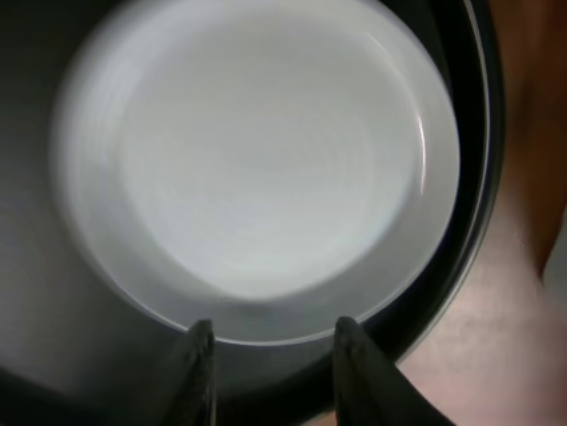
the plate at (250, 147) lateral offset from the gripper axis ... 0.014 meters left
forward gap from the fingertips along the gripper's pointing direction to the plate at (250, 147) ... 0.141 meters
